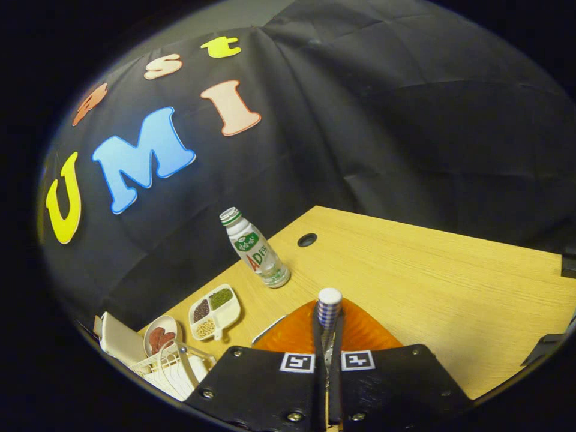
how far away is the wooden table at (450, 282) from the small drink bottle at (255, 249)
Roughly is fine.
34 centimeters.
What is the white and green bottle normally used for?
Holding a drink
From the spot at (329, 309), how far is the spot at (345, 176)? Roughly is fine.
80 centimeters.
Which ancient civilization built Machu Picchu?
The Inca
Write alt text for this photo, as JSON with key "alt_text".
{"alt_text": "Fisheye view over a gripper of a wooden table with a bottle and food containers, in front of a black curtain with colorful letters"}
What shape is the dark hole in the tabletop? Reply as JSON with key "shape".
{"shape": "round"}
